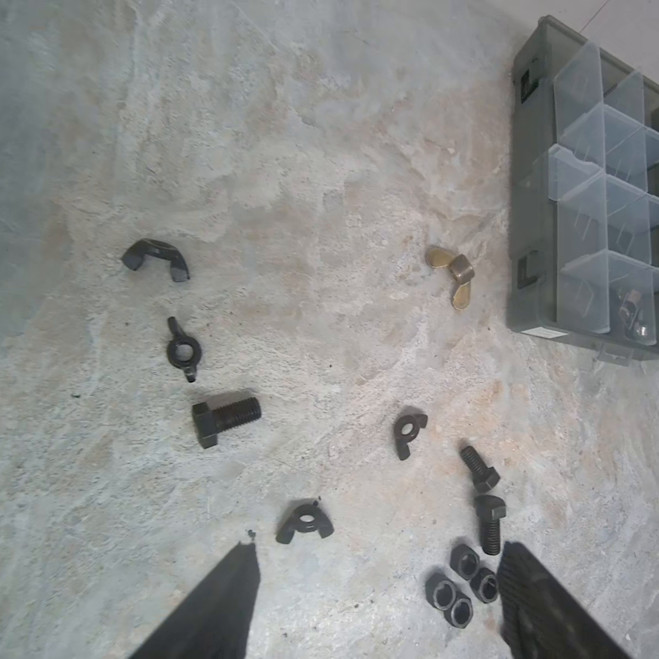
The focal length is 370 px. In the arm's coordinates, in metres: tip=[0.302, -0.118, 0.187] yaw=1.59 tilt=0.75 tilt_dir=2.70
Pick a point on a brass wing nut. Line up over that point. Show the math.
Brass wing nut: at (462, 269)
Where the gripper would land: (276, 477)
Offset right in the picture ~ 0.146 m
Offset up in the picture ~ 0.155 m
Picture right, in the arm's axes = (cos(yaw), sin(yaw)) = (cos(1.59), sin(1.59)) = (-0.019, 1.000)
Picture up, in the arm's axes = (-sin(yaw), cos(yaw)) = (-1.000, -0.019)
Move = offset right * picture right + offset up * picture up = 0.146 * (-0.019, 1.000) + 0.155 * (-1.000, -0.019) = (-0.158, 0.143) m
Goal = tip + move = (0.302, -0.118) + (-0.158, 0.143) = (0.144, 0.025) m
Distance to move = sqrt((-0.158)**2 + 0.143**2) = 0.213 m
Lined up already (within 0.02 m)? 0.213 >= 0.02, so no
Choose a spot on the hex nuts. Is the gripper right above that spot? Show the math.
Hex nuts: at (465, 559)
Where the gripper would land: (276, 477)
Offset right in the picture ~ 0.152 m
Offset up in the picture ~ -0.068 m
Picture right, in the arm's axes = (cos(yaw), sin(yaw)) = (cos(1.59), sin(1.59)) = (-0.019, 1.000)
Picture up, in the arm's axes = (-sin(yaw), cos(yaw)) = (-1.000, -0.019)
Move = offset right * picture right + offset up * picture up = 0.152 * (-0.019, 1.000) + (-0.068) * (-1.000, -0.019) = (0.065, 0.153) m
Goal = tip + move = (0.302, -0.118) + (0.065, 0.153) = (0.367, 0.035) m
Distance to move = sqrt(0.065**2 + 0.153**2) = 0.166 m
Lined up (within 0.02 m)? 0.166 >= 0.02, so no
